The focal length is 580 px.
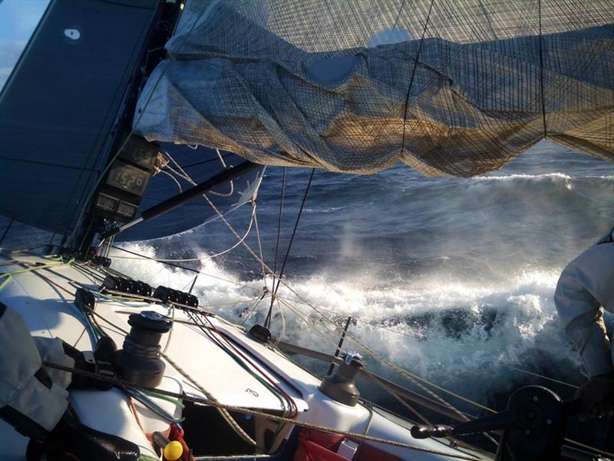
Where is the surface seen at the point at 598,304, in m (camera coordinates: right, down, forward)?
(0.73, 0.18, 1.45)

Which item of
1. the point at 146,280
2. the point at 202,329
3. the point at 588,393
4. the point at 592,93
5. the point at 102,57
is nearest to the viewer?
the point at 588,393

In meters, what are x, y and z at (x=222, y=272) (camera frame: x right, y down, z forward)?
(-1.40, 0.69, 9.59)

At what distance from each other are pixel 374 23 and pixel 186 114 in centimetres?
87

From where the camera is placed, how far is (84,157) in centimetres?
461

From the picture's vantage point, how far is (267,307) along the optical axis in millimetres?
8336

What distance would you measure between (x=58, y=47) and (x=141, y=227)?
73.8 inches

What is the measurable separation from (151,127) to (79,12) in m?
2.76

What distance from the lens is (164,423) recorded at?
1.91 meters

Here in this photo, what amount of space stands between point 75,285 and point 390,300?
19.4 feet

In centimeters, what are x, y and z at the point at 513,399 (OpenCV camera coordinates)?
(49, 40, 137)

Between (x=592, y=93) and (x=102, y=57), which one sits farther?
(x=102, y=57)

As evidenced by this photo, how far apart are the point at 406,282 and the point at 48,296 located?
6.90 metres

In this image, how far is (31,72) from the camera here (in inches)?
182

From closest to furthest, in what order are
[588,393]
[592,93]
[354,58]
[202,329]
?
[588,393] < [592,93] < [354,58] < [202,329]

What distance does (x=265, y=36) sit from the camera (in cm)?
238

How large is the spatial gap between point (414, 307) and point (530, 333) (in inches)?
61.8

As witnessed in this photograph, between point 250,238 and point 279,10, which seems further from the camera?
point 250,238

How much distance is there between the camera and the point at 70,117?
4598 millimetres

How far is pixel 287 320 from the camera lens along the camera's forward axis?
8148 mm

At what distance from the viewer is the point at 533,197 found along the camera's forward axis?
11.7 m

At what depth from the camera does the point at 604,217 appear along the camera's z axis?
33.8 feet
